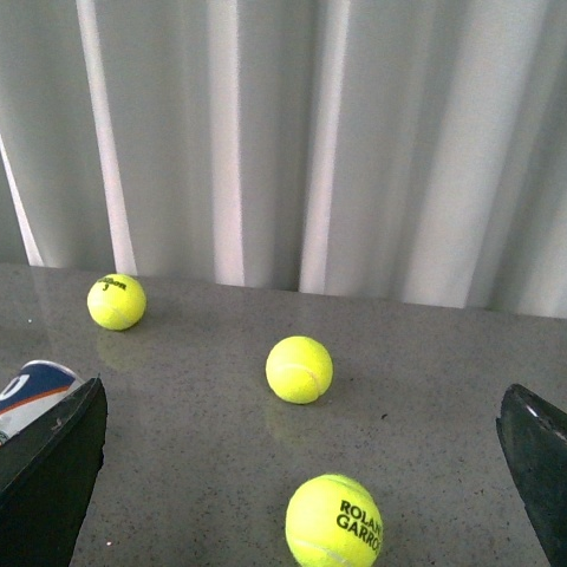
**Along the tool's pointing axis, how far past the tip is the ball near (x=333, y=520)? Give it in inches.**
Something like 4.4 in.

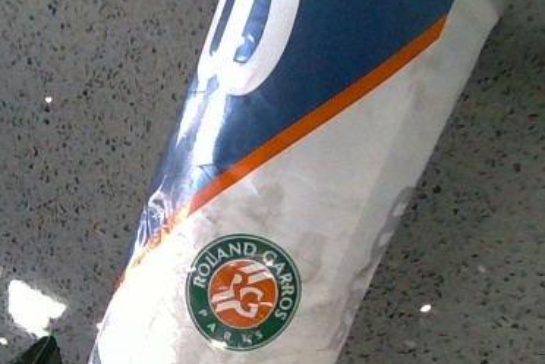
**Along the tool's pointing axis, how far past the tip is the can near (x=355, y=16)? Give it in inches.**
Something like 2.3 in.

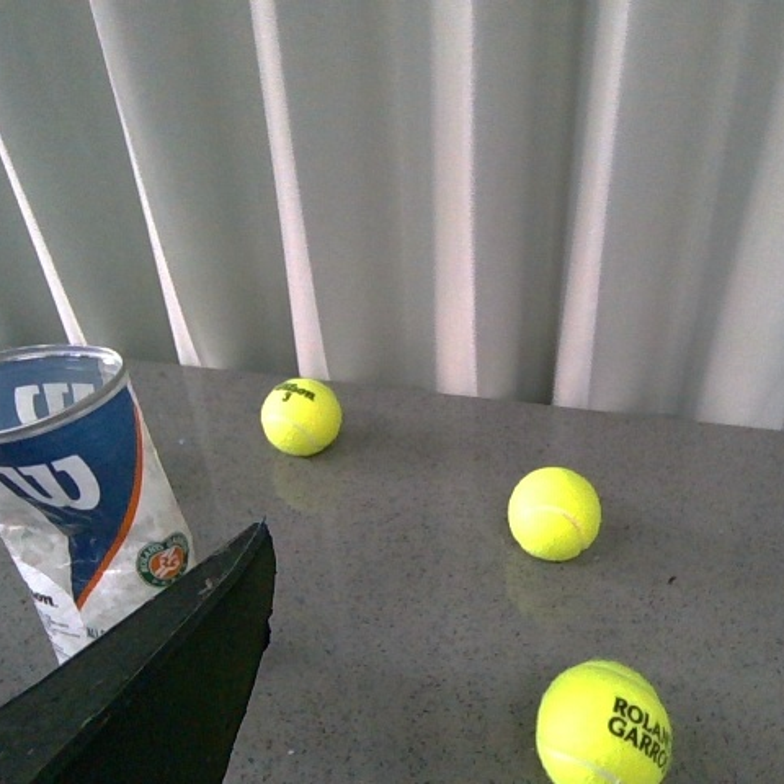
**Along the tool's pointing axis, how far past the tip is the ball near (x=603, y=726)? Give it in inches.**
Something like 4.3 in.

